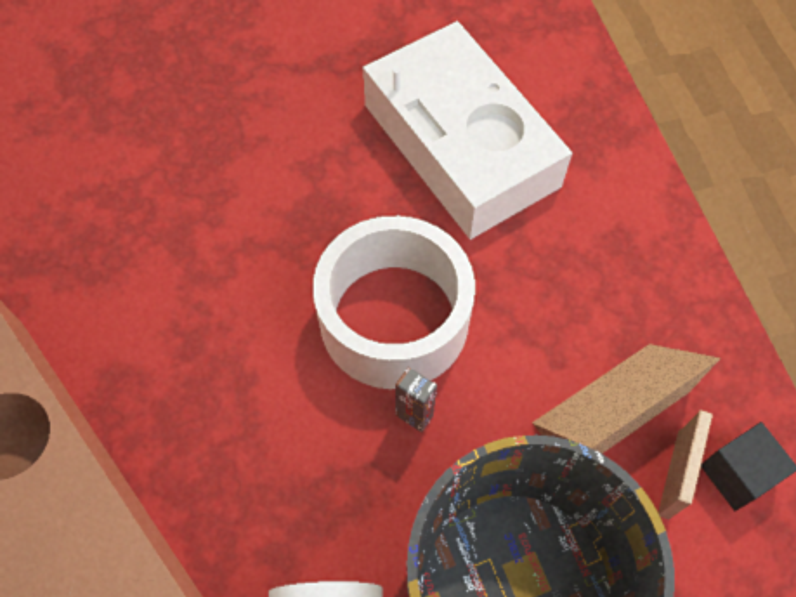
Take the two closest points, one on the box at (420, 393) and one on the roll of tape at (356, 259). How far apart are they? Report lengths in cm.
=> 0.7 cm
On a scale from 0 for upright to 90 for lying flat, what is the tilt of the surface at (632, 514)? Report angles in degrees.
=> 1°
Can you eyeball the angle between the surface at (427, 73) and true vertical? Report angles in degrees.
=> 90°
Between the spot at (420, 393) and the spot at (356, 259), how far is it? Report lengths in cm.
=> 11.0 cm
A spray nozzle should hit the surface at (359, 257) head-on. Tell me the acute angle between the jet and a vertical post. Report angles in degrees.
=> 90°
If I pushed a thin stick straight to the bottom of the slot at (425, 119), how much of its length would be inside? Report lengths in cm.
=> 0.7 cm
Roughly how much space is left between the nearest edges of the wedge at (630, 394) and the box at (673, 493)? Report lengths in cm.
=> 1.6 cm
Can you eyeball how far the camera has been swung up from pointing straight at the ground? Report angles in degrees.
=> 26°
